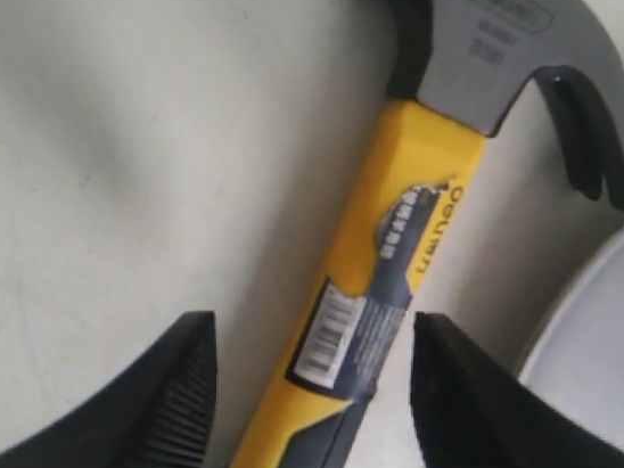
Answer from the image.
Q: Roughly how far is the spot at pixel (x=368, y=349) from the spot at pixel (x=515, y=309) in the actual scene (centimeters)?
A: 5 cm
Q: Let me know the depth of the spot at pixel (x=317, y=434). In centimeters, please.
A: 14 cm
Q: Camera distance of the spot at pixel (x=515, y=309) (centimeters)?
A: 16 cm
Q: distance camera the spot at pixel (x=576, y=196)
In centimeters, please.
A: 16 cm
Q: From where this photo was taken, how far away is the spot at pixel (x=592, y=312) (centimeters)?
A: 16 cm
